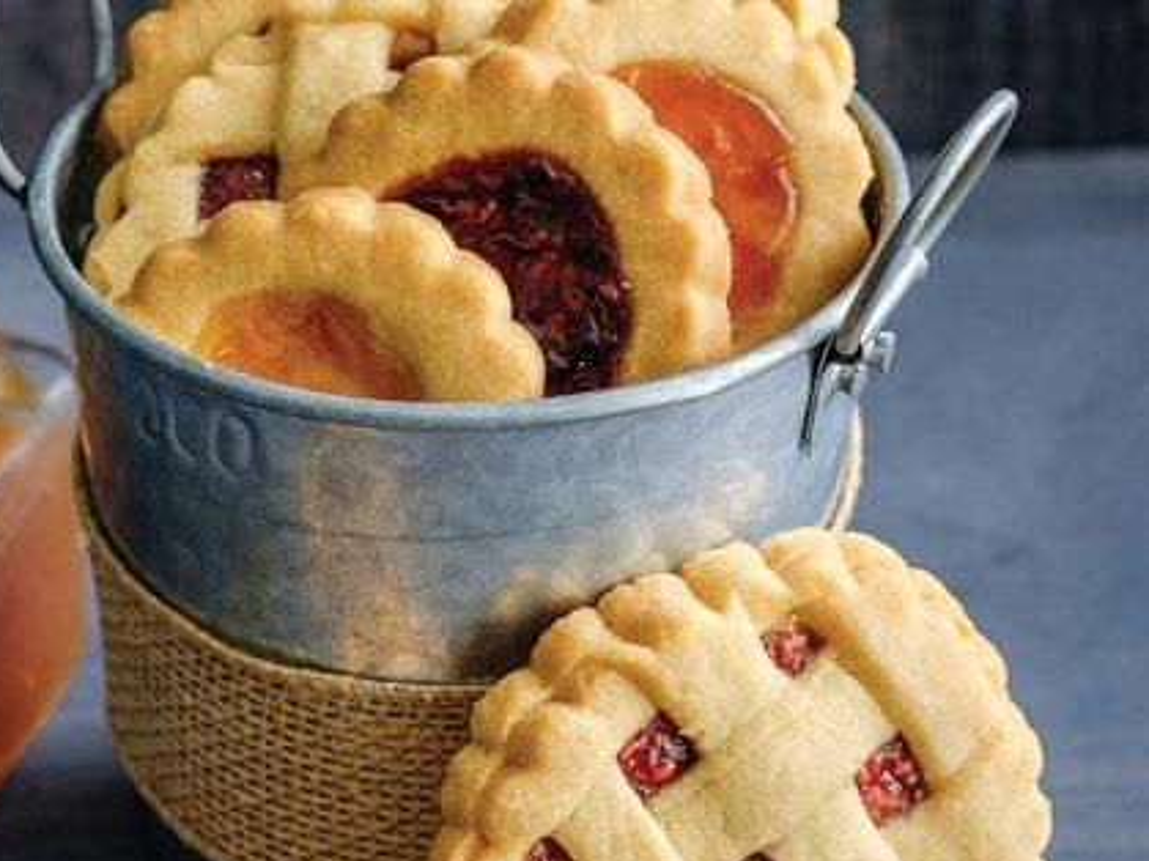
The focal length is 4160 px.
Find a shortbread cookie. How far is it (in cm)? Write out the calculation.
Location: (549, 207)
Opposite edges: (374, 97), (730, 333)
Span in pixels = √((730 − 374)² + (333 − 97)²) = 427 px
Real span ≈ 5.6 cm
Distance = focal length × real span ÷ span in pixels = 4160 × 5.6 ÷ 427 = 54.6 cm
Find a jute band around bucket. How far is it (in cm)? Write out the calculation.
Location: (289, 747)
Opposite edges: (113, 725), (843, 522)
Span in pixels = √((843 − 113)² + (725 − 522)²) = 758 px
Real span ≈ 10.5 cm
Distance = focal length × real span ÷ span in pixels = 4160 × 10.5 ÷ 758 = 57.6 cm
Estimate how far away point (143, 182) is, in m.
0.564
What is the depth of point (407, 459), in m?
0.536
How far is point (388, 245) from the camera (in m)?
0.540
